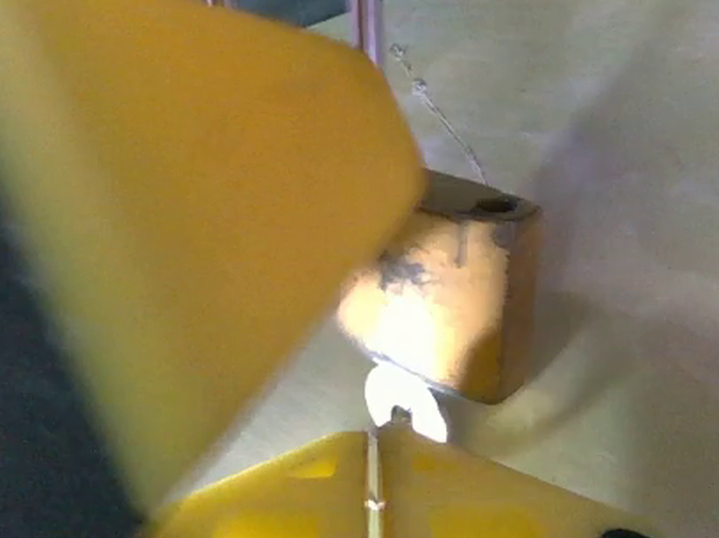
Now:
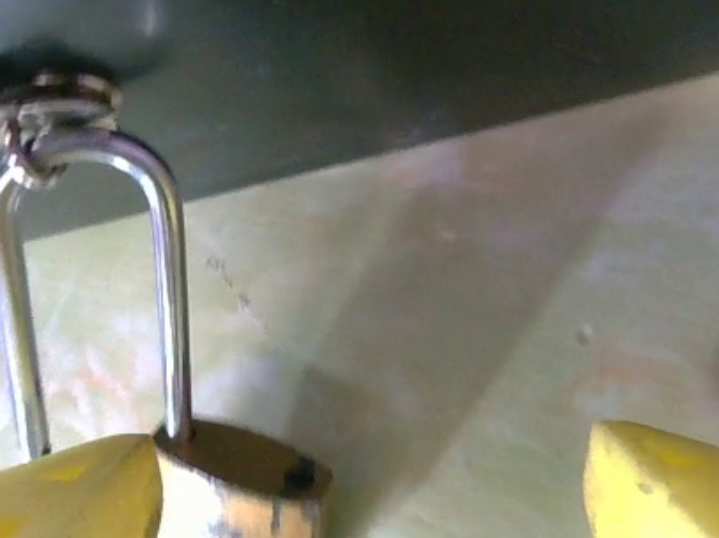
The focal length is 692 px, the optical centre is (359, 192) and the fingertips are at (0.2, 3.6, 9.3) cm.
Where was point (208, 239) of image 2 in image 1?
[393, 29]
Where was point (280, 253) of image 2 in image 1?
[467, 33]
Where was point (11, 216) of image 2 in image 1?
out of view
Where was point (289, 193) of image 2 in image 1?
out of view
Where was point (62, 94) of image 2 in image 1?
out of view
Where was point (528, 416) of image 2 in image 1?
out of view
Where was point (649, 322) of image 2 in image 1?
out of view
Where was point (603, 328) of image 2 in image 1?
out of view
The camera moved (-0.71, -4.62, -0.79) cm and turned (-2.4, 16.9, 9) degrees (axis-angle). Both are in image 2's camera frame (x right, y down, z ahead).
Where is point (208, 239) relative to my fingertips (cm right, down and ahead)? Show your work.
Same point in image 1: (393, 29)
Lens distortion: small
Corrected for the turn = (393, 29) rotated by (2.4, -16.9, -9) degrees = (155, 5)
Shift in y = 5 - 239 = -234 px
Pixels from centre = 5 - 192 = -187 px
Depth = (focal length * move down - pixels from centre * move ahead) / shift = (692 * (-4.62) - (-187) * (-0.79)) / (-234) = (-3197.04 - 147.73) / (-234) = -3344.77 / (-234) = 14.3 cm
Right of the camera = (x - centre x) * depth / focal length = (208 - 359) * 14.3 / 692 = -3.1 cm
Down from the camera = (y - centre y) * depth / focal length = (239 - 192) * 14.3 / 692 = 1.0 cm
From the fingertips = (right, down, depth) - fingertips = (-3.1, 1.0, 14.3) - (0.2, 3.6, 9.3) = (-3.3, -2.6, 5.0) cm
Would the fingertips close on that exact spot? no
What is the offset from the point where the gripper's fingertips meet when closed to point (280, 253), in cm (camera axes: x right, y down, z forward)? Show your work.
Same point in image 1: (467, 33)
Lens distortion: small
Corrected for the turn = (467, 33) rotated by (2.4, -16.9, -9) degrees = (233, 3)
Shift in y = 3 - 253 = -250 px
Pixels from centre = 3 - 192 = -189 px
Depth = (focal length * move down - pixels from centre * move ahead) / shift = (692 * (-4.62) - (-189) * (-0.79)) / (-250) = (-3197.04 - 149.31) / (-250) = -3346.35 / (-250) = 13.4 cm
Right of the camera = (x - centre x) * depth / focal length = (280 - 359) * 13.4 / 692 = -1.5 cm
Down from the camera = (y - centre y) * depth / focal length = (253 - 192) * 13.4 / 692 = 1.2 cm
From the fingertips = (right, down, depth) - fingertips = (-1.5, 1.2, 13.4) - (0.2, 3.6, 9.3) = (-1.7, -2.4, 4.1) cm
Would the fingertips close on that exact spot? no
